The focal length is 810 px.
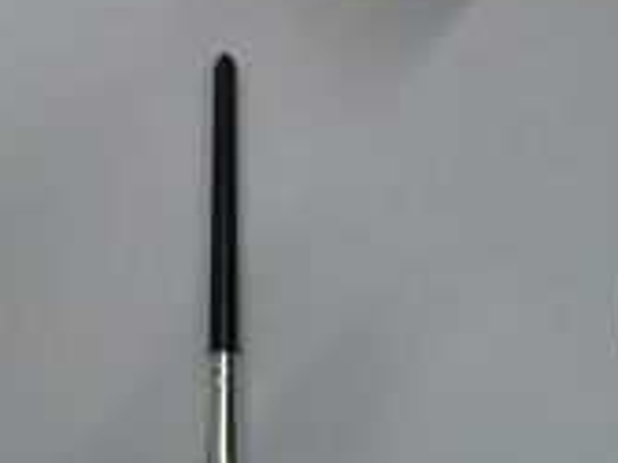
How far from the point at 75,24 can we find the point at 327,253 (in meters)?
0.125

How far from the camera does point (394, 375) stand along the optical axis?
20.1 cm

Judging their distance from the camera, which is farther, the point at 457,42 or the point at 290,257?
the point at 457,42

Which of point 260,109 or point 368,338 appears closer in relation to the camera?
point 368,338

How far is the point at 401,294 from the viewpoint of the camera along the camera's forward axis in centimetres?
21.2

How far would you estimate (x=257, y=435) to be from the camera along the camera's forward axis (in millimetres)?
193

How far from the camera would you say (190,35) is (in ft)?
0.863

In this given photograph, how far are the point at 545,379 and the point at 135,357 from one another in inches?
3.85

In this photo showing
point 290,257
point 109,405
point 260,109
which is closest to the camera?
point 109,405

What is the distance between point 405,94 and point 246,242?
7.0 centimetres

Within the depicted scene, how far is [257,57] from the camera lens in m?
0.257

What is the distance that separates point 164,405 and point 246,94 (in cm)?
10.1

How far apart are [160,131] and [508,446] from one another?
0.418 ft

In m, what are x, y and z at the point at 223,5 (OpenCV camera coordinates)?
(-0.030, -0.078, 0.271)

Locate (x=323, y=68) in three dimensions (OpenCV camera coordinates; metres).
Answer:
(0.004, -0.052, 0.255)

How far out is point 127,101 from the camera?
0.248m

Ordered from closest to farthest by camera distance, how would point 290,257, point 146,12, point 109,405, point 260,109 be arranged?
point 109,405 < point 290,257 < point 260,109 < point 146,12

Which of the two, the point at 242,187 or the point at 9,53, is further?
the point at 9,53

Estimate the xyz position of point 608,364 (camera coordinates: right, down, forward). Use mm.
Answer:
(68, 30, 203)

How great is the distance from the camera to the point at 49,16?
26.9 centimetres

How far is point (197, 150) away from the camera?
0.780ft

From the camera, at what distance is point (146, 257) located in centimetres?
21.8
